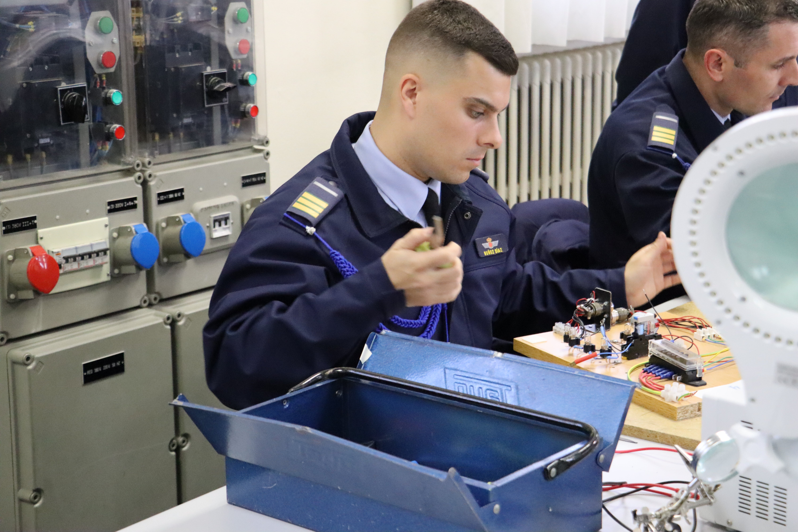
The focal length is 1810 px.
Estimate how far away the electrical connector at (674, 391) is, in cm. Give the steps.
Edges: (660, 391), (689, 391)
Actual size ≈ 3.9 cm
Size in the image = 689 - 660 = 29 px
Depth = focal length × actual size / size in the image = 1810 × 3.9 / 29 = 243.4 cm
